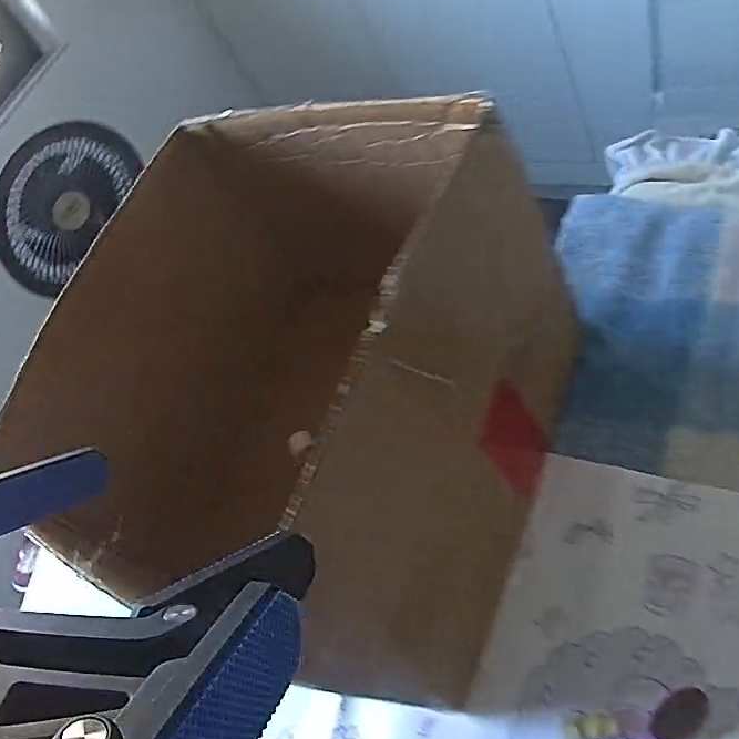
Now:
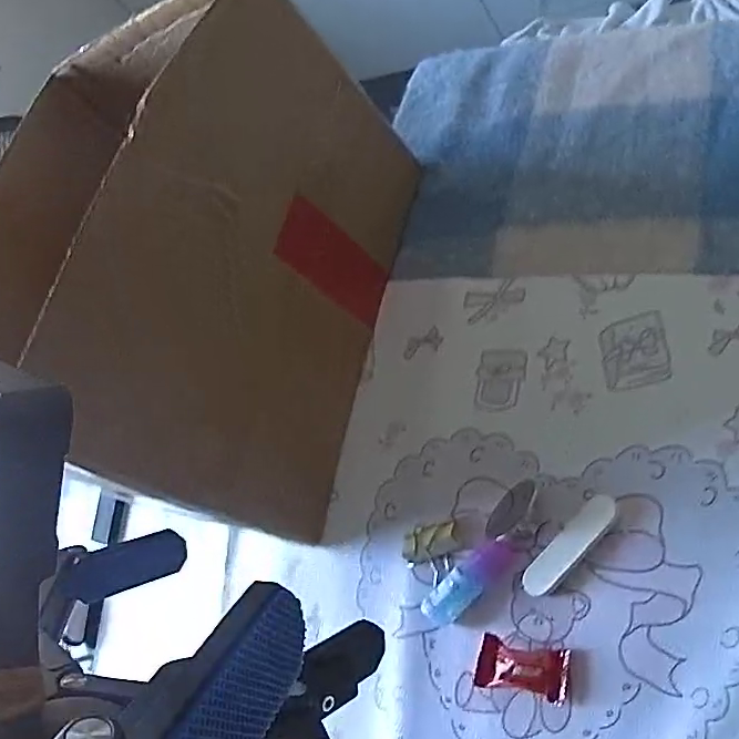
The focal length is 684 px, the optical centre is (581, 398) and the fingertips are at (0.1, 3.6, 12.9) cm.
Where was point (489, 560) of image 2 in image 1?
out of view
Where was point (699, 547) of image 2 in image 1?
out of view
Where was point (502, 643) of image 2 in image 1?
out of view
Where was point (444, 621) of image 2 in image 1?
out of view
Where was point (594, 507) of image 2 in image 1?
out of view
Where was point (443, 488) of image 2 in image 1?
[604, 680]
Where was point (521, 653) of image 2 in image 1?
out of view
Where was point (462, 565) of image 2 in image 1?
out of view
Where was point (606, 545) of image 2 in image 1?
out of view
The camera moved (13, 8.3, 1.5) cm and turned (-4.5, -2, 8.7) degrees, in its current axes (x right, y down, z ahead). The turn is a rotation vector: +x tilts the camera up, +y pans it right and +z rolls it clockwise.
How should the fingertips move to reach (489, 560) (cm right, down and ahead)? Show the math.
In image 1: out of view, so can't triangulate
Depth by eye ~ 34.8 cm
Right of the camera ~ -4.8 cm
Down from the camera ~ 8.4 cm
From the fingertips = (right, down, depth) - fingertips = (-4.8, 8.4, 34.8) - (0.1, 3.6, 12.9) = (-4.9, 4.8, 21.9) cm
Between the fingers? no
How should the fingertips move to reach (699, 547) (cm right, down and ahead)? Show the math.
In image 1: out of view, so can't triangulate
Depth by eye ~ 32.7 cm
Right of the camera ~ 5.8 cm
Down from the camera ~ 7.3 cm
From the fingertips = (right, down, depth) - fingertips = (5.8, 7.3, 32.7) - (0.1, 3.6, 12.9) = (5.7, 3.7, 19.8) cm
Between the fingers? no
